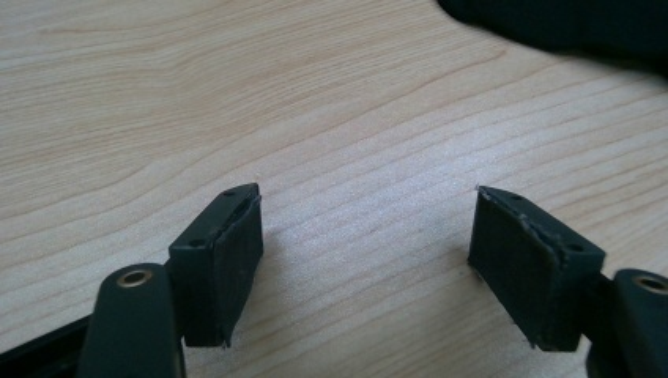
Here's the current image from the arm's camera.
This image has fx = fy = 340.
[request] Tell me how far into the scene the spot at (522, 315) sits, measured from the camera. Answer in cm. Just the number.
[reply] 7.0
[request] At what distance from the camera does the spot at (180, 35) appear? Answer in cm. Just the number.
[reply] 15.8
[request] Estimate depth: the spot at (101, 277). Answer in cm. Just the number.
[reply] 10.2
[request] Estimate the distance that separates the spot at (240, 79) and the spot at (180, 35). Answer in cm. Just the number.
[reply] 4.4
